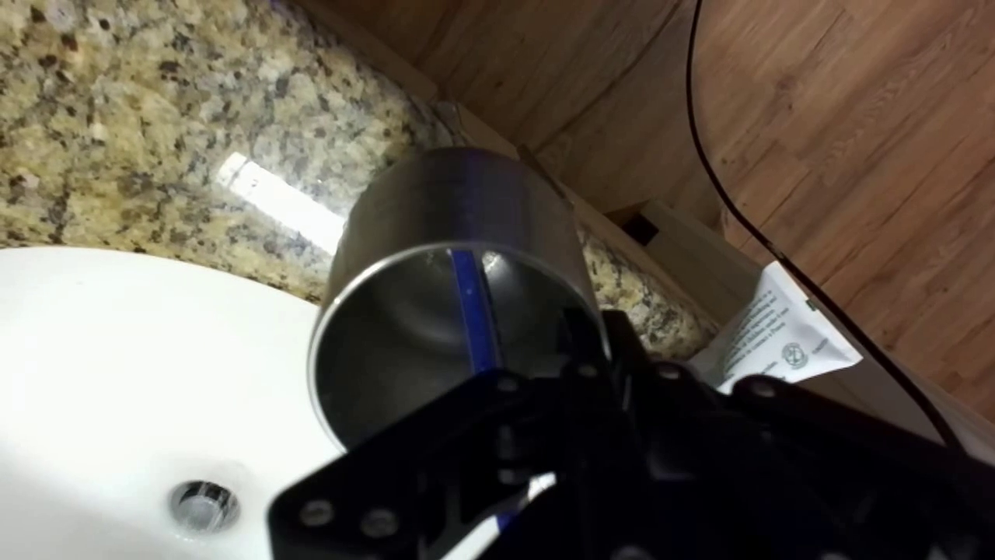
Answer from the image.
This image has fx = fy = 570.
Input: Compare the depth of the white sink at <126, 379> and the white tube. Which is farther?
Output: The white sink
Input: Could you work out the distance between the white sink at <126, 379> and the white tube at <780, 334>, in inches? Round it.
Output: About 16 inches
